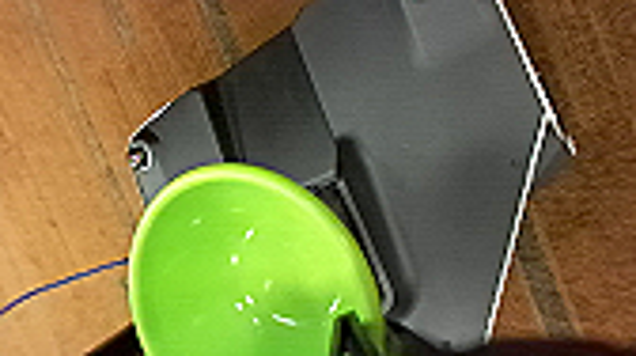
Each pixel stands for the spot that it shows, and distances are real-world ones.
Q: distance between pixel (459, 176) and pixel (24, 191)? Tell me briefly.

About 1708 millimeters.

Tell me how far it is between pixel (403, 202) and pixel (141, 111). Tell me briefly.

It comes to 881 millimeters.

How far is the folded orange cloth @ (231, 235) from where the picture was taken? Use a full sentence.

I can't tell, because I don't see any folded orange cloth.

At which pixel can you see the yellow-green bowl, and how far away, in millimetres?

(247, 259), 160 millimeters

